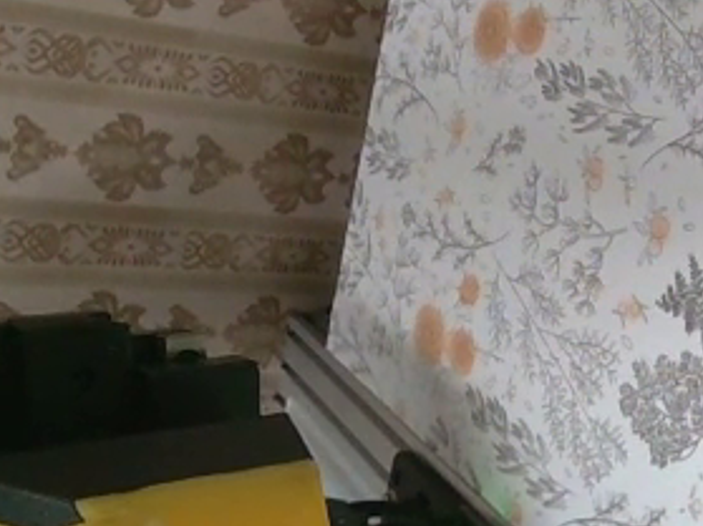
What's the 3D distance the point at (626,127) to the point at (540,288)? Tell me briefly.
Roughly 4.3 inches.

Give me the depth of the point at (638,195). Answer in a sentence.
I'd say 18.9 inches.

Can you tell how far the point at (437,263) is from the camera? Answer in a sentence.
The camera is 25.6 inches from the point at (437,263).

Please report the distance between the lens and the point at (626,127). Tell me briefly.
Estimated at 19.4 inches.

the point at (540,288) vs the point at (129,124), which is further away
Answer in a sentence.
The point at (129,124) is the farther one.

